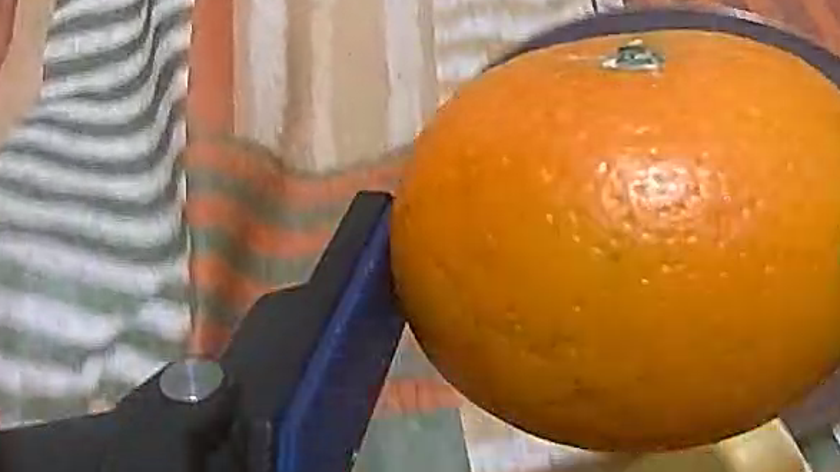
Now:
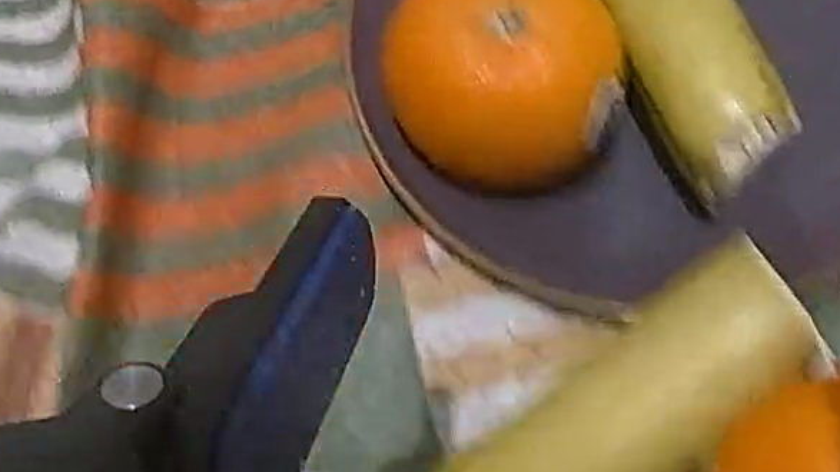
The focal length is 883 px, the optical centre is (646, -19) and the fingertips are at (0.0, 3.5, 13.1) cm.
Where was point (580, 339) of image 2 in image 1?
[608, 467]
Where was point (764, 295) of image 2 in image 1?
[763, 429]
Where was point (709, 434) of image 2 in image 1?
out of view
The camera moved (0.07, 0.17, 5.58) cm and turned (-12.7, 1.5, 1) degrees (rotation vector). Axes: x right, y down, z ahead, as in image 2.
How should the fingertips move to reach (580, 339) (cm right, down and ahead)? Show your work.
Match in image 1: (608, 467)
Lens distortion: too large to triangulate
Depth ≈ 21.0 cm
Right of the camera ≈ -1.7 cm
Down from the camera ≈ 9.1 cm
Offset = (right, down, depth) - fingertips = (-1.7, 9.1, 21.0) - (0.0, 3.5, 13.1) = (-1.7, 5.6, 7.9) cm
Between the fingers? no
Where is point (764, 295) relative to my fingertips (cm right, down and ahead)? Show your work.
Match in image 1: (763, 429)
Lens distortion: too large to triangulate
Depth ≈ 17.8 cm
Right of the camera ≈ 2.5 cm
Down from the camera ≈ 6.7 cm
Offset = (right, down, depth) - fingertips = (2.5, 6.7, 17.8) - (0.0, 3.5, 13.1) = (2.5, 3.2, 4.7) cm
Between the fingers? no
